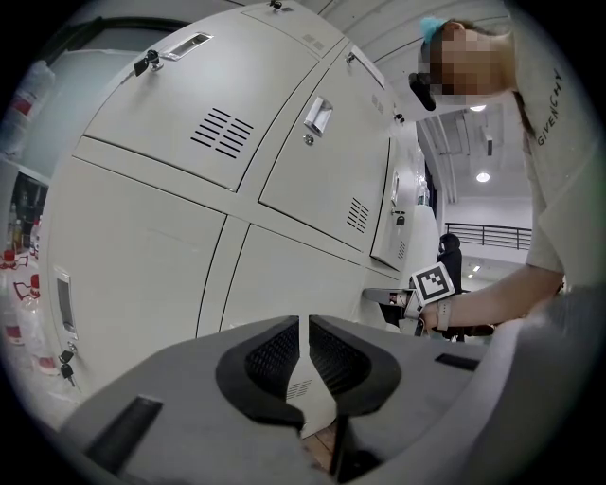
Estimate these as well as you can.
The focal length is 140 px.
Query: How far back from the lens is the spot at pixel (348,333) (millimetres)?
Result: 74 millimetres.
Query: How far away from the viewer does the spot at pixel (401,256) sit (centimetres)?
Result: 47.1 centimetres, roughly.
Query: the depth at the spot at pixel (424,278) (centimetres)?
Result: Roughly 23.2 centimetres.
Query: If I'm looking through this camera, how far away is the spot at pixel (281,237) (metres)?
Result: Approximately 0.209 metres.
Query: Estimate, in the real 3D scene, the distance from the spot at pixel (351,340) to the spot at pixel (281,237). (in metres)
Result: Approximately 0.165 metres.
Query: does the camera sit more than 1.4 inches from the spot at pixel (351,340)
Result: Yes
